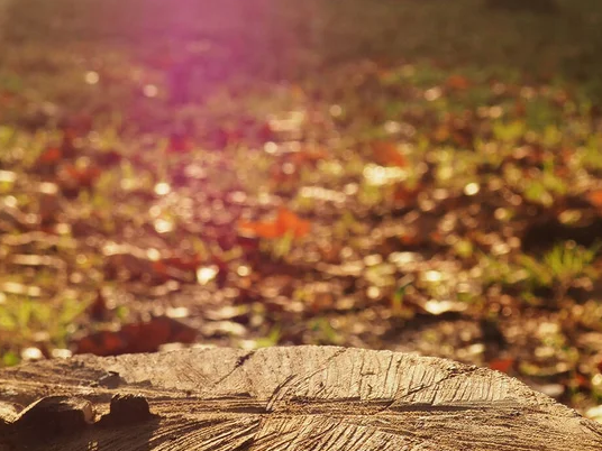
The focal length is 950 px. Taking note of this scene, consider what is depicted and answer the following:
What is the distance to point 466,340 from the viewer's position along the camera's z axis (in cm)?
302

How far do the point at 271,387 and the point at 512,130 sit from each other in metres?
4.04

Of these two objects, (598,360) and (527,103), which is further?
(527,103)

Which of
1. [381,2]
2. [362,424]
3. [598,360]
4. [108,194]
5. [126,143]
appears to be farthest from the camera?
[381,2]

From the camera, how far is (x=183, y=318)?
3.15 metres

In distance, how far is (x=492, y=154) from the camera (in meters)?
4.76

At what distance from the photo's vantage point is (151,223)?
397 centimetres

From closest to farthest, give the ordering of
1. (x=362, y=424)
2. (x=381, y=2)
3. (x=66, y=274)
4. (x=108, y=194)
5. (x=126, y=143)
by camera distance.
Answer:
(x=362, y=424), (x=66, y=274), (x=108, y=194), (x=126, y=143), (x=381, y=2)

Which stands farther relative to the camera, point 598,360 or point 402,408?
point 598,360

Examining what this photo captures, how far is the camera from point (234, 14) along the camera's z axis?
11.7 meters

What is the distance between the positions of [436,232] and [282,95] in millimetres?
2919

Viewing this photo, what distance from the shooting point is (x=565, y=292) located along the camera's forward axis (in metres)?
3.26

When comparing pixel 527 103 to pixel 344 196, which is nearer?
pixel 344 196

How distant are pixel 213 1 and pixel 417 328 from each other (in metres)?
10.8

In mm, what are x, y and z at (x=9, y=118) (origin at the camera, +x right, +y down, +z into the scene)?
(-1722, -634, 5614)

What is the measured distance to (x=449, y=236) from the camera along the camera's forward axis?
3.82 m

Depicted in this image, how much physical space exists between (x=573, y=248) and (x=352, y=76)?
3856 mm

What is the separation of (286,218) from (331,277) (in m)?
0.46

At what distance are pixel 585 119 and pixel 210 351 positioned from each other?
4.46 m

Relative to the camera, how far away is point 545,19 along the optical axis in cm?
1007

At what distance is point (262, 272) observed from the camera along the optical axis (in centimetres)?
352

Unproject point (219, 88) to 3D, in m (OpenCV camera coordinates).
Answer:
(-0.58, -0.98, 6.78)

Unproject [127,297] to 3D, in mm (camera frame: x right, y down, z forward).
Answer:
(-602, 251, 3290)
